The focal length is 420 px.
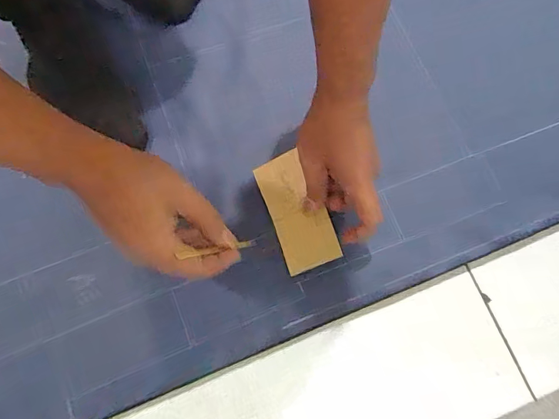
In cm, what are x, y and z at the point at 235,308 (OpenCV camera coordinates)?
(-4.5, 10.2, 42.8)

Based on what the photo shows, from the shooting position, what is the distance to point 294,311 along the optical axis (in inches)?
16.53

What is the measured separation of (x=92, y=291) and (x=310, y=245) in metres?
0.25

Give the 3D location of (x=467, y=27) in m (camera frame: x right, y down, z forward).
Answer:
(0.520, -0.503, 1.133)

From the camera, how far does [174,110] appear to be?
0.49 metres

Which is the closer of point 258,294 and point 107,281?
point 258,294

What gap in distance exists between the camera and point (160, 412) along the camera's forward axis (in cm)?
41.5

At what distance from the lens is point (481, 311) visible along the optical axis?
43.4 centimetres

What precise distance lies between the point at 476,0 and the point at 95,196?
4.005 feet

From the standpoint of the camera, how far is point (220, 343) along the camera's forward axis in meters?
0.42

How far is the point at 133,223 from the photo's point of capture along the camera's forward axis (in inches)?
11.97

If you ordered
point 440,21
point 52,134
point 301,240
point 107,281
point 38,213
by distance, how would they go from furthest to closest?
1. point 440,21
2. point 38,213
3. point 107,281
4. point 301,240
5. point 52,134

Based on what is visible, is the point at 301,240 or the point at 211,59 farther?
the point at 211,59

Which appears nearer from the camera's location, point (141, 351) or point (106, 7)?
point (141, 351)

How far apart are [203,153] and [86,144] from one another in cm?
18.7

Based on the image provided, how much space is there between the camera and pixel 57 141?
28.9 centimetres

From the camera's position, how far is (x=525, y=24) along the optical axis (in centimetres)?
105.7

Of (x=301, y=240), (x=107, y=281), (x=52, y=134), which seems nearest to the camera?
(x=52, y=134)

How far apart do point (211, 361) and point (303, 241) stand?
0.15m

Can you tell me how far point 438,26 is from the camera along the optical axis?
119.8 centimetres

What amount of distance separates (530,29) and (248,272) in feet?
3.40

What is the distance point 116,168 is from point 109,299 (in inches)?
8.68

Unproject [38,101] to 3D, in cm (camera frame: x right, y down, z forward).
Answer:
(-15.8, -7.1, 28.2)
